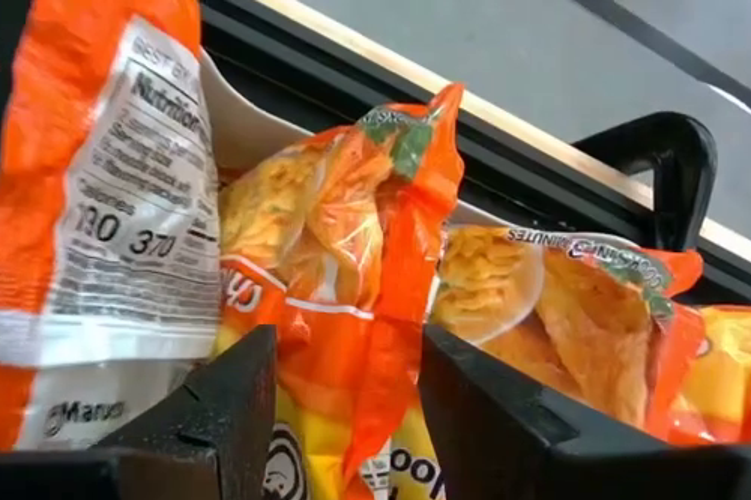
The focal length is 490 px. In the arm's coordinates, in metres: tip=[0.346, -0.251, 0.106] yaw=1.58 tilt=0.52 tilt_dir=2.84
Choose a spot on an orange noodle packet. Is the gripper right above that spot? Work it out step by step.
Orange noodle packet: pixel (750, 331)
Going straight down, the gripper lands at: (358, 350)
Offset right in the picture ≈ 0.102 m
Offset up in the picture ≈ 0.005 m
Picture right, in the arm's axes = (cos(yaw), sin(yaw)) = (cos(1.58), sin(1.58)) = (-0.009, 1.000)
Picture up, in the arm's axes = (-sin(yaw), cos(yaw)) = (-1.000, -0.009)
Move = offset right × picture right + offset up × picture up = 0.102 × (-0.009, 1.000) + 0.005 × (-1.000, -0.009) = (-0.006, 0.102) m
Goal = tip + move = (0.346, -0.251) + (-0.006, 0.102) = (0.340, -0.149) m
Length of the move = √((-0.006)² + 0.102²) = 0.102 m
Lined up (within 0.02 m)? 0.102 ≥ 0.02, so no
